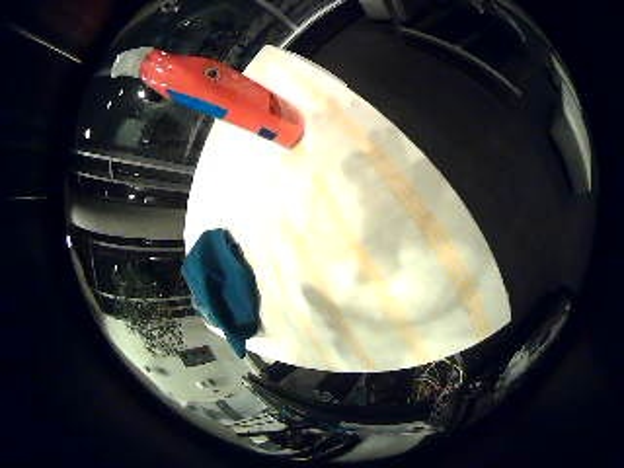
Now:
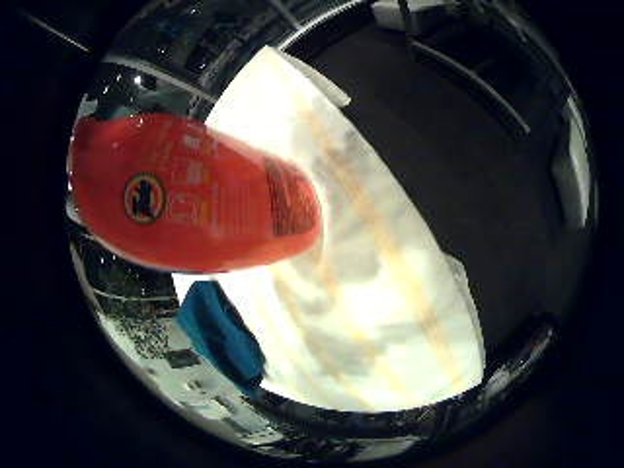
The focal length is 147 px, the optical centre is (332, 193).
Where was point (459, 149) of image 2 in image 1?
[453, 119]
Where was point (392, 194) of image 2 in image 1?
[348, 97]
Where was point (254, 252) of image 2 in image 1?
[258, 111]
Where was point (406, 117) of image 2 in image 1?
[401, 96]
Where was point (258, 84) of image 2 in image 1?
[263, 72]
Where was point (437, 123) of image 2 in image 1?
[430, 98]
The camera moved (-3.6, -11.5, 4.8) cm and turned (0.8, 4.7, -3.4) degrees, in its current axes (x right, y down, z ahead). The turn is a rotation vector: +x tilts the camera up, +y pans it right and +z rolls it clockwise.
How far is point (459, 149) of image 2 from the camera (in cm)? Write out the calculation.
Same point in image 1: (453, 119)
Lens distortion: too large to triangulate
Depth by eye ≈ 57.2 cm
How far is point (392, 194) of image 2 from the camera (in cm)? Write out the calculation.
Same point in image 1: (348, 97)
Lens distortion: too large to triangulate
Depth by eye ≈ 11.5 cm
